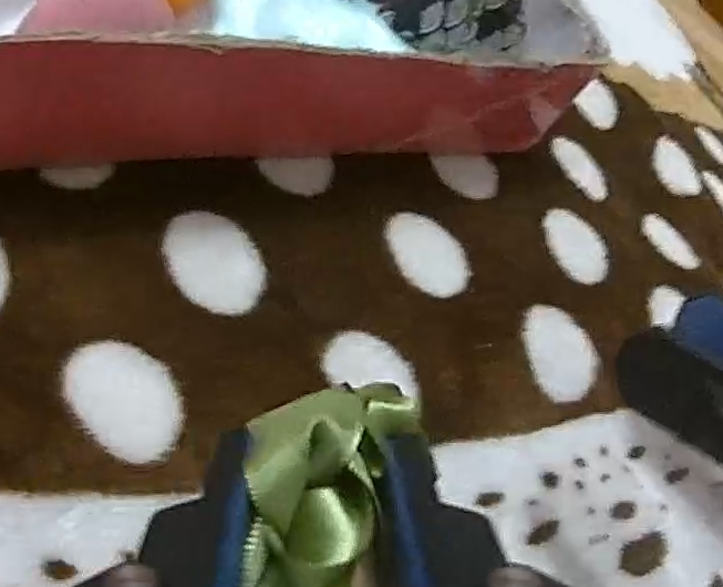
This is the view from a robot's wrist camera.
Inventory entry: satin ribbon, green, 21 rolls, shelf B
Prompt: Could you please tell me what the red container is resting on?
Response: The red container is resting on a brown fabric with white spots.

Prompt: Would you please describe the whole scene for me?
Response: A gripper with dark and blue fingers is holding a shiny green ribbon above a brown fabric with white spots. The fabric has a white border with dark speckles, and an open red box with several items inside sits on it at the top of the view. Another black and blue part is visible at the right edge.

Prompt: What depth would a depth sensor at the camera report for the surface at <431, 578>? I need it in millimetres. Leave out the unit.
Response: 84

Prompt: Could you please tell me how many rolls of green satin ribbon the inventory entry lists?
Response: 21 rolls

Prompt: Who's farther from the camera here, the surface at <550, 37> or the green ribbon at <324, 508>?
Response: surface at <550, 37>

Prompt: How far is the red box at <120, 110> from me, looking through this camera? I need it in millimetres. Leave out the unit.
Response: 151

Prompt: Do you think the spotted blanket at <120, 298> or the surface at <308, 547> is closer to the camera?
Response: surface at <308, 547>

